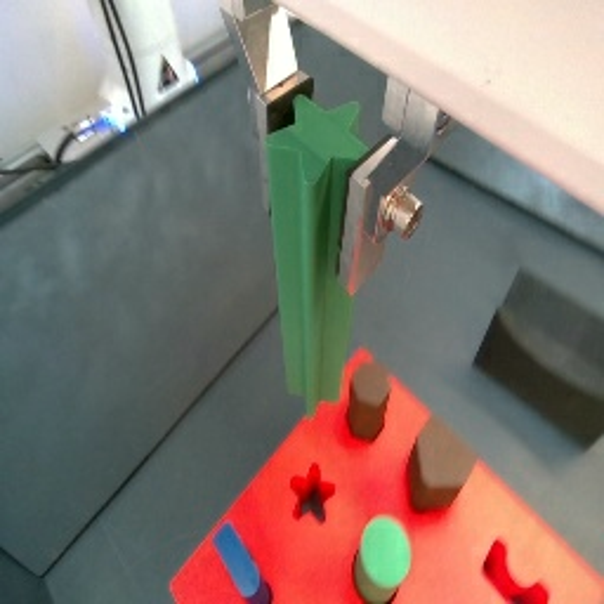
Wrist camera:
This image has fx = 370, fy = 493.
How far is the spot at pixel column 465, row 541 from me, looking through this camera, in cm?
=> 28.6 centimetres or so.
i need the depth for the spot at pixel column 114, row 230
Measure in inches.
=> It's 14.5 inches away.
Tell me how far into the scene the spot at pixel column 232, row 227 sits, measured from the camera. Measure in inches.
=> Its depth is about 17.0 inches.
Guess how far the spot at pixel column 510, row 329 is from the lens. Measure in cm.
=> Maybe 36.1 centimetres.
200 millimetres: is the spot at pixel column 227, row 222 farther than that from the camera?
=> Yes
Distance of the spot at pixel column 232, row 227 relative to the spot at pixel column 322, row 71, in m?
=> About 0.215 metres apart.
